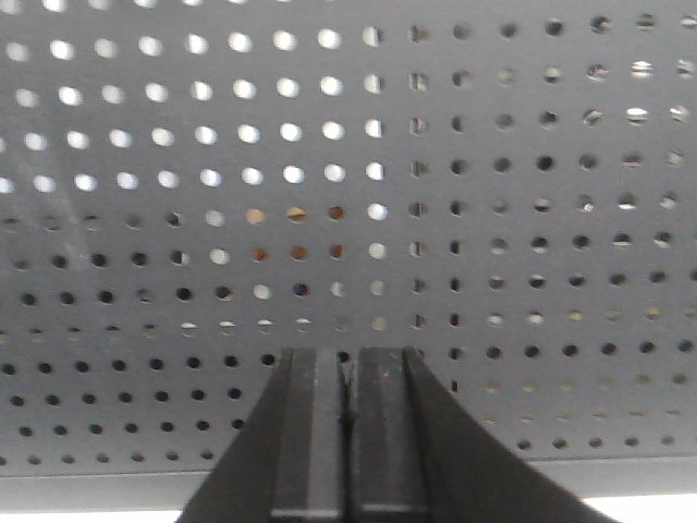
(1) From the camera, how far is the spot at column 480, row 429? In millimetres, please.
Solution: 81 mm
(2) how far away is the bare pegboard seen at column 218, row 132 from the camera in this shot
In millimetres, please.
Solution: 200 mm
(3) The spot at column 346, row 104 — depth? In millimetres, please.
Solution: 196 mm
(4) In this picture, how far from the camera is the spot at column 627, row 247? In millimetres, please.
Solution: 211 mm
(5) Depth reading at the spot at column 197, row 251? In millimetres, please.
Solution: 213 mm
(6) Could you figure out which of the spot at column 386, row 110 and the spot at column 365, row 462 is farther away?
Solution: The spot at column 386, row 110
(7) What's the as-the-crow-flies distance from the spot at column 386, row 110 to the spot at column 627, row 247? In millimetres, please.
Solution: 108 mm
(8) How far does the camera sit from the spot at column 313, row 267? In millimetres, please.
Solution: 214 mm
